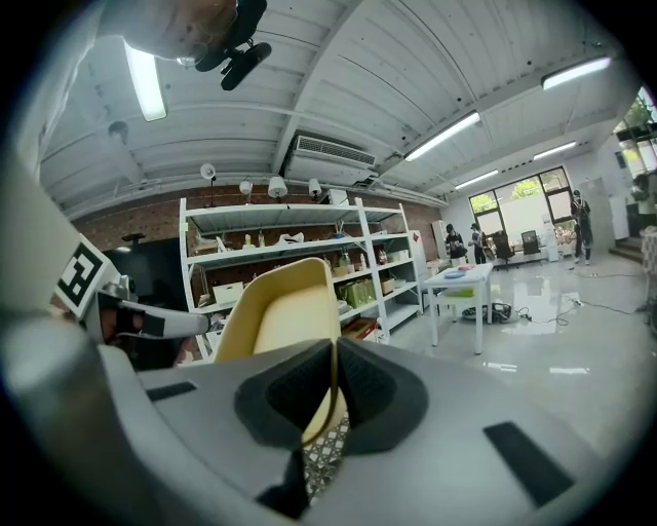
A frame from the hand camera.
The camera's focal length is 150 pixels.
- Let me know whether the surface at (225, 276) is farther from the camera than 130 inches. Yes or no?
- no
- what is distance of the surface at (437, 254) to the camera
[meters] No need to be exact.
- 4.49 meters
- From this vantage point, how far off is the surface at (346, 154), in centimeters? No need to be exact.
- 192 centimeters
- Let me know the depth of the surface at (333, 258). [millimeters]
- 2437 millimeters
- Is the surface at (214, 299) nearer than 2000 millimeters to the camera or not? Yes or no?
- yes
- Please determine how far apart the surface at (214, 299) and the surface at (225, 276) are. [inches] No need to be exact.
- 22 inches
